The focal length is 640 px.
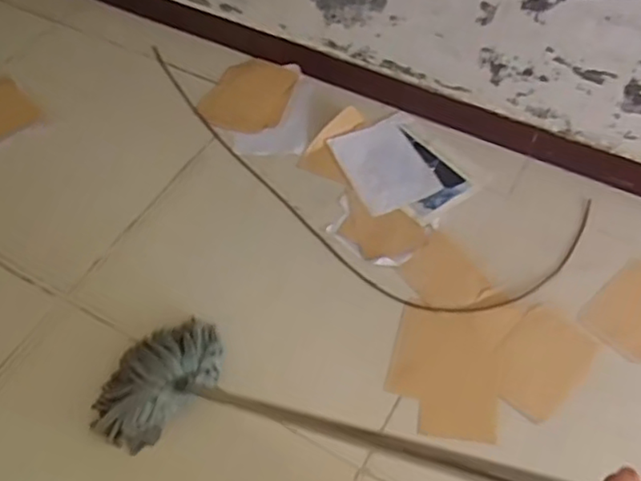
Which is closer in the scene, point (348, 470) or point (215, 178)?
point (348, 470)

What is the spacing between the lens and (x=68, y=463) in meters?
1.350

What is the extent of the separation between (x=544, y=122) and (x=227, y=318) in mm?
966

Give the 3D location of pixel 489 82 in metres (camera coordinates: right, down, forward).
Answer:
(0.446, -0.418, 1.680)

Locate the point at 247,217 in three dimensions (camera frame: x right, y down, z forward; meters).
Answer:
(-0.184, -0.058, 1.623)

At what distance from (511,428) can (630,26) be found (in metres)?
0.900

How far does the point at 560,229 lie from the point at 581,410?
18.55 inches

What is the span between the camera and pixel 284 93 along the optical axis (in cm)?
192.9

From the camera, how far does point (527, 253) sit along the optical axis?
1575 mm

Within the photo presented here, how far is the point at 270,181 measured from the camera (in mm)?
1758

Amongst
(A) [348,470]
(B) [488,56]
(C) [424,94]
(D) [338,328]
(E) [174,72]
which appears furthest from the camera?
(E) [174,72]

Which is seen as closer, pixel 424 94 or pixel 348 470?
pixel 348 470

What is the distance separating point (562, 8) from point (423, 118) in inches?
20.95

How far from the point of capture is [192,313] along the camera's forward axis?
1.497m

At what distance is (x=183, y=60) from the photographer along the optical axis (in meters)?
2.068

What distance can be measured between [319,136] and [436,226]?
44.7 centimetres

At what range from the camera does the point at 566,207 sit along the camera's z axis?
1.652 meters

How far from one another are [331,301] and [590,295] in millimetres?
615

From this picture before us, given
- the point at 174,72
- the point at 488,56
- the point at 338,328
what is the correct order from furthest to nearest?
the point at 174,72
the point at 488,56
the point at 338,328

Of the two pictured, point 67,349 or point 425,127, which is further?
point 425,127

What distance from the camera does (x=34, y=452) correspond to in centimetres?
136.5

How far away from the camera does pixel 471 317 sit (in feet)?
4.900

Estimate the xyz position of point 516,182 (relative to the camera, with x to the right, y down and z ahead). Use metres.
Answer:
(0.531, -0.157, 1.723)
